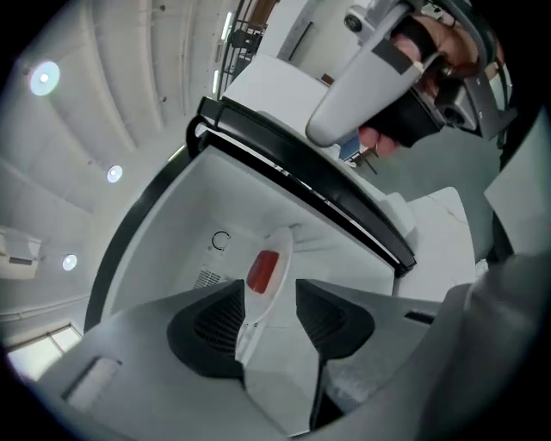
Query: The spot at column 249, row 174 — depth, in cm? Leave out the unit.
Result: 14.1
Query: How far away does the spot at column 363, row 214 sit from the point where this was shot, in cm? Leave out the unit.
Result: 15.5
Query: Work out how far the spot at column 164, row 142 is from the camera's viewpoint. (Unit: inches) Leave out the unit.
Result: 138.6
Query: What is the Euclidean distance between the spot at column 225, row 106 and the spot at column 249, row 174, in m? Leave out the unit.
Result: 0.076
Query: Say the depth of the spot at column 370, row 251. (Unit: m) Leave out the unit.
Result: 0.185
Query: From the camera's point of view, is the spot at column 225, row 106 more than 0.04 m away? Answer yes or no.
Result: Yes
